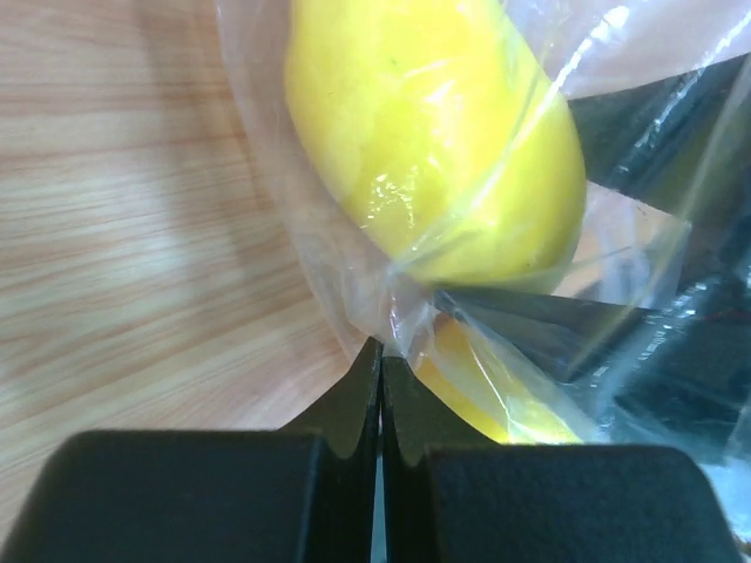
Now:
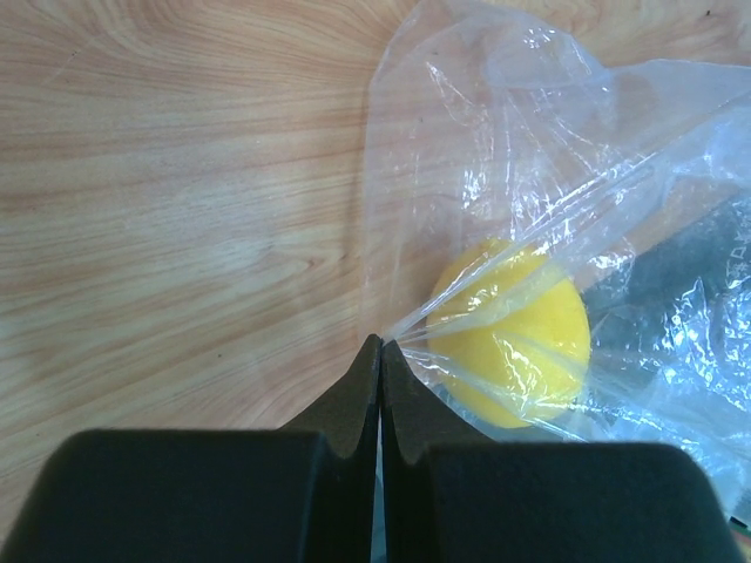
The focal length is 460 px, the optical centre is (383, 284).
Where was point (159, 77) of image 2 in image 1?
[164, 26]
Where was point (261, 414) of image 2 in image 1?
[273, 405]
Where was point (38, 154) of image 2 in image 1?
[25, 108]
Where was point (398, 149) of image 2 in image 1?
hidden
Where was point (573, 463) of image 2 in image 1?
on the gripper
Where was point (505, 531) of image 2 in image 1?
on the gripper
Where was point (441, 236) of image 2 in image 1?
hidden
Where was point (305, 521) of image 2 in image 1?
on the gripper
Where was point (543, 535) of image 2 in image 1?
on the gripper
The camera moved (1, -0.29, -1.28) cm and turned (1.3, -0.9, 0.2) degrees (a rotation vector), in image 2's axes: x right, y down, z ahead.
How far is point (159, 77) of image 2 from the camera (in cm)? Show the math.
In image 1: (164, 26)
Lens distortion: small
Without the rotation = (164, 26) rotated by (-1.3, 0.9, -0.2) degrees = (175, 42)
Shift in y = 42 - 77 = -35 px
Pixels from centre = 42 - 284 = -242 px
Depth = (focal length * move down - pixels from centre * move ahead) / shift = (460 * (-0.29) - (-242) * (-1.28)) / (-35) = (-133.4 - 309.76) / (-35) = -443.16 / (-35) = 12.7 cm
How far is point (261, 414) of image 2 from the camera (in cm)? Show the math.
In image 1: (273, 405)
Lens distortion: small
Without the rotation = (273, 405) rotated by (-1.3, 0.9, -0.2) degrees = (280, 416)
Shift in x = 280 - 261 = 19 px
Pixels from centre = 280 - 383 = -103 px
Depth = (focal length * move right - pixels from centre * move ahead) / shift = (460 * 1 - (-103) * (-1.28)) / 19 = (460 - 131.84) / 19 = 328.16 / 19 = 17.3 cm
